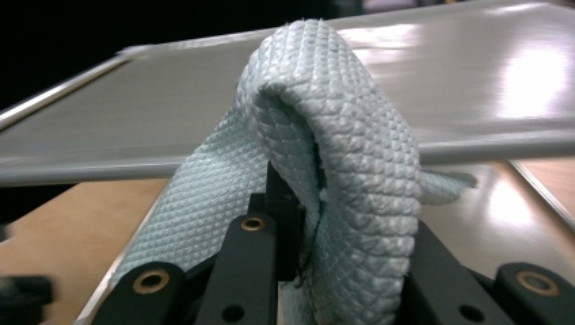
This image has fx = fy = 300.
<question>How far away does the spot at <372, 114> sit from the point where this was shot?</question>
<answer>6.6 centimetres.</answer>
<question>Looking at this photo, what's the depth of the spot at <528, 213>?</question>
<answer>32.0 centimetres.</answer>
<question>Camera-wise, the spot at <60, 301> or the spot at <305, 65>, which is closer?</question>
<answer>The spot at <305, 65>.</answer>
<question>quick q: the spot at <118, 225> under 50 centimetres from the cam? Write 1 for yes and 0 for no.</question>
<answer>1</answer>
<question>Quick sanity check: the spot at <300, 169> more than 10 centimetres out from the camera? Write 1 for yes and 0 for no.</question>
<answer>0</answer>
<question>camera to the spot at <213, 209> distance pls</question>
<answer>9.7 centimetres.</answer>
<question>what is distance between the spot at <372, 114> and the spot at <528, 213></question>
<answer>35.9 centimetres.</answer>
